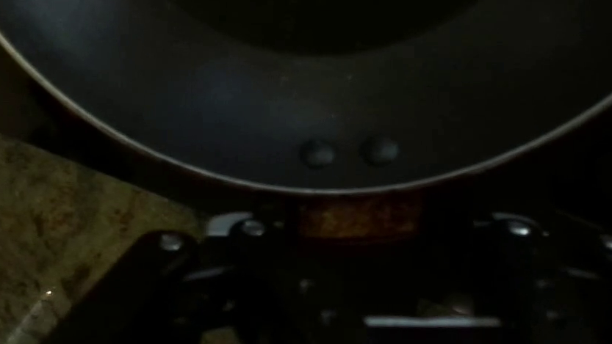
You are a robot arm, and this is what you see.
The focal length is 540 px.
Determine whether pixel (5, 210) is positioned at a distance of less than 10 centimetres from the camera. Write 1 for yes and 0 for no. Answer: 0
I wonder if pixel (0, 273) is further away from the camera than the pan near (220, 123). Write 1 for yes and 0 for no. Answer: 1
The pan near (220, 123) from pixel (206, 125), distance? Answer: about 0.4 centimetres
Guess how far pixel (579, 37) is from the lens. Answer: about 14.0 centimetres
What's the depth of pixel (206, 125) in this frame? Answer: about 15.0 centimetres
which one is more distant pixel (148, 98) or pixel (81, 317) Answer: pixel (148, 98)
